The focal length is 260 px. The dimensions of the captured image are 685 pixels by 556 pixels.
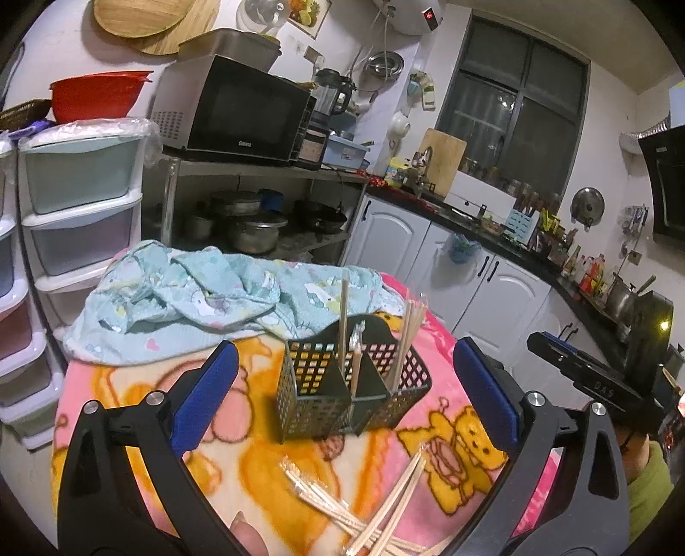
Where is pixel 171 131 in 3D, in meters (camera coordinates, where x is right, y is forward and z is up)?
(-0.459, 0.526, 0.383)

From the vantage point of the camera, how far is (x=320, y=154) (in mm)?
999

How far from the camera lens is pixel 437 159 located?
1.754m

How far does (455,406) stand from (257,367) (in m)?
0.362

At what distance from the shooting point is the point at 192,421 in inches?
2.59

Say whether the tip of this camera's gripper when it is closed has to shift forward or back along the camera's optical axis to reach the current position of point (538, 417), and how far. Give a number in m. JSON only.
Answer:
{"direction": "back", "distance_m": 0.077}

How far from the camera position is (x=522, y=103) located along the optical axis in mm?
1419

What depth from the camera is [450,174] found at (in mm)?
1752

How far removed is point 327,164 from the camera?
119.5 centimetres

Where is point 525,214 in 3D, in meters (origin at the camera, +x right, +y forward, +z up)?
(1.351, 1.569, 0.427)

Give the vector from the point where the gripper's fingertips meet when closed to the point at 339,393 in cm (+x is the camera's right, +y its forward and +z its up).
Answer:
(-0.2, 15.2, -10.5)

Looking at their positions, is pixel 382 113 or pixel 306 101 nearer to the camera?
pixel 306 101

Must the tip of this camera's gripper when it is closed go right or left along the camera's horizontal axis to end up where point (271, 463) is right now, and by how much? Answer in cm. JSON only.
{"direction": "left", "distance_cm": 8.4}

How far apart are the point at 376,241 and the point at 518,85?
6.083ft

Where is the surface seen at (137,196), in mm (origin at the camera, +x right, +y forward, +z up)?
(-500, 482, 188)

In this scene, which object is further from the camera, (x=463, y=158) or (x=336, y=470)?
(x=463, y=158)

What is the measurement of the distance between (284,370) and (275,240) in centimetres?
79.6

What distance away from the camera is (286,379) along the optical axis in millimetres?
275

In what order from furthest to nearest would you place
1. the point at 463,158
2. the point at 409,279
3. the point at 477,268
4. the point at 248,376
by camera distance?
1. the point at 463,158
2. the point at 409,279
3. the point at 477,268
4. the point at 248,376

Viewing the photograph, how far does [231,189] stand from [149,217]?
1.549 ft

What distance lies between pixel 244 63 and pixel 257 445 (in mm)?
830

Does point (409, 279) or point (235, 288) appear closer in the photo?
point (235, 288)

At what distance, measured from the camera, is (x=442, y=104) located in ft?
5.362

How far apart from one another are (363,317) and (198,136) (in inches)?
23.15

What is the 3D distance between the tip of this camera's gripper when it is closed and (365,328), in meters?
0.191

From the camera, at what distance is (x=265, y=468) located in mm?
237

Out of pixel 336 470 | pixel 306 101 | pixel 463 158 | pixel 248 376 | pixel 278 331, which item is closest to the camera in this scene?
pixel 336 470
